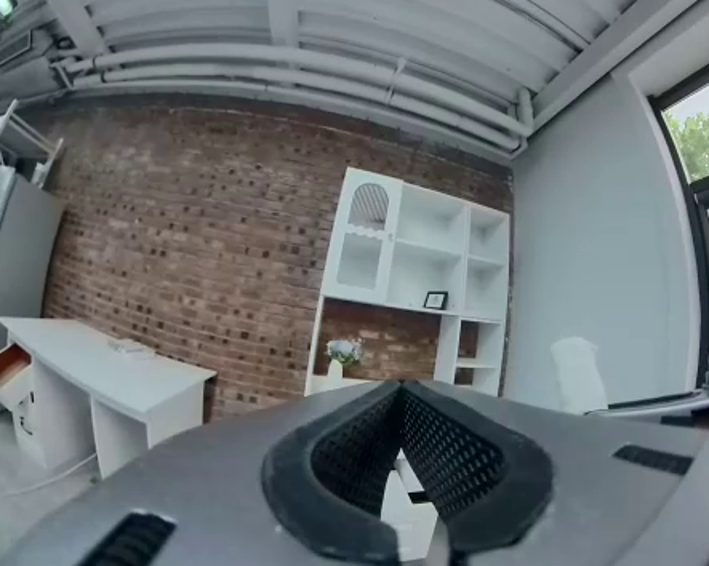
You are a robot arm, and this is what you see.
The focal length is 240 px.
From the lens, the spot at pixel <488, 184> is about 1588 millimeters away.
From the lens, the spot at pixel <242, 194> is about 1366 millimeters away.
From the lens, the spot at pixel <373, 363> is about 1372 millimeters away.
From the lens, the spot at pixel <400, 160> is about 1509 millimeters away.
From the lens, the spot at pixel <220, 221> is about 1338 millimeters away.
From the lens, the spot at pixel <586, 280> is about 975 millimeters away.
